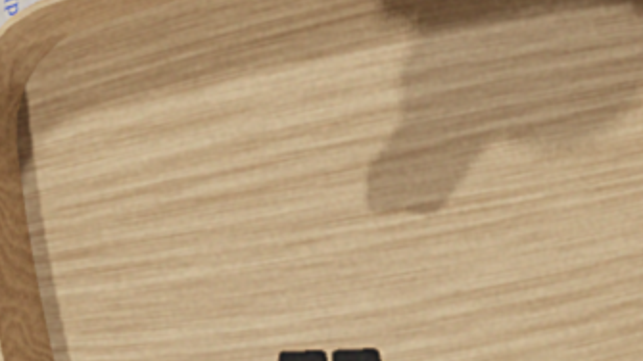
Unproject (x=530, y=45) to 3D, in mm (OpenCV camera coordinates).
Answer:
(72, -47, 191)

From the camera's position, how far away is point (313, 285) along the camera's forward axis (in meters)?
0.202

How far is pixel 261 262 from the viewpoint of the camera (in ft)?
0.671

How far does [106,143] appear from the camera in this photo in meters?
0.214

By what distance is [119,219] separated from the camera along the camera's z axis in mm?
213

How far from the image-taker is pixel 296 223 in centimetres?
20.3

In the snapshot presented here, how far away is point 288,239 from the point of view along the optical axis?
0.203 m

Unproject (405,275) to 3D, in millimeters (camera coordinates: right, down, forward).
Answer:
(29, 32, 197)

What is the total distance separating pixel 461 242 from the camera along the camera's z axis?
194 millimetres

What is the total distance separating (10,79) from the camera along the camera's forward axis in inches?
8.25
